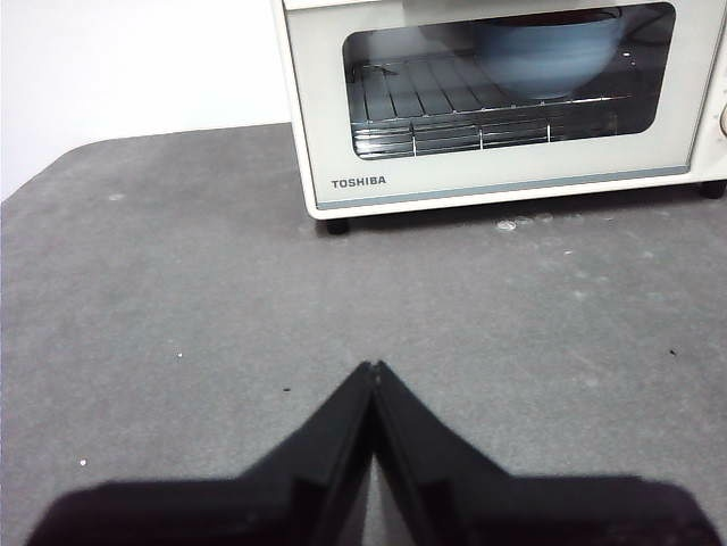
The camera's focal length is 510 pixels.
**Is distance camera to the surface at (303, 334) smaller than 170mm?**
Nope

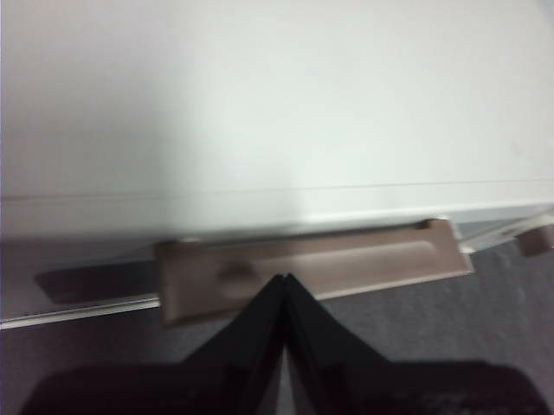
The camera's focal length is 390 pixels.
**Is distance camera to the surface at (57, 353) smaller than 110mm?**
Nope

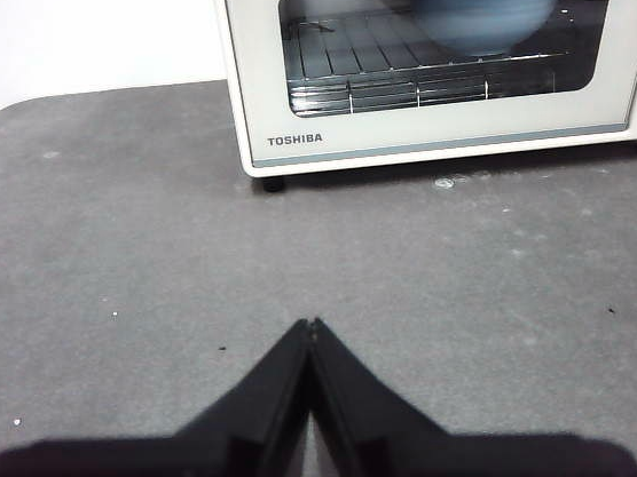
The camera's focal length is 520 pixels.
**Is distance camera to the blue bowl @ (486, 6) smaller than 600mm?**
Yep

